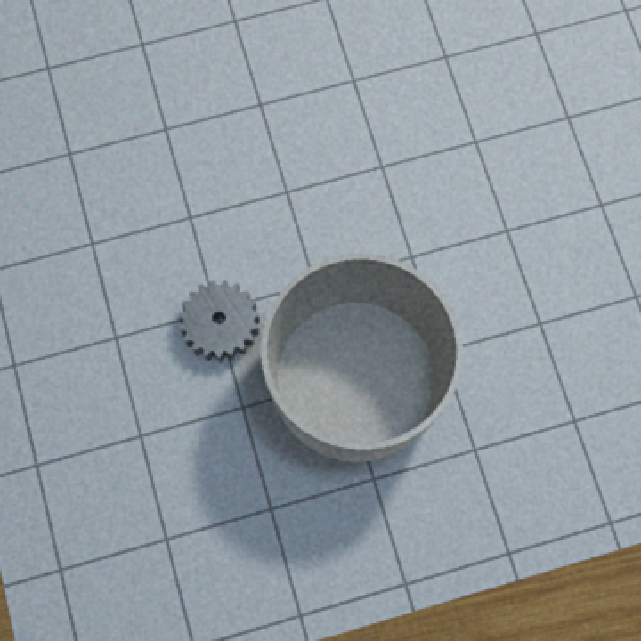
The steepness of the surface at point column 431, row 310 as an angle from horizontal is 87 deg.
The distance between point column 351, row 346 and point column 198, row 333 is 66 millimetres.
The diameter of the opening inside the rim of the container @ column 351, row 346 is 73 millimetres.
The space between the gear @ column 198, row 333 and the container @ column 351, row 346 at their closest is 10 millimetres.
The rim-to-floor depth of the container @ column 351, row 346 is 50 millimetres.
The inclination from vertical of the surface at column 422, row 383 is 90 deg.
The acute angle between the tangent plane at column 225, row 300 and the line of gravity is 90 deg.
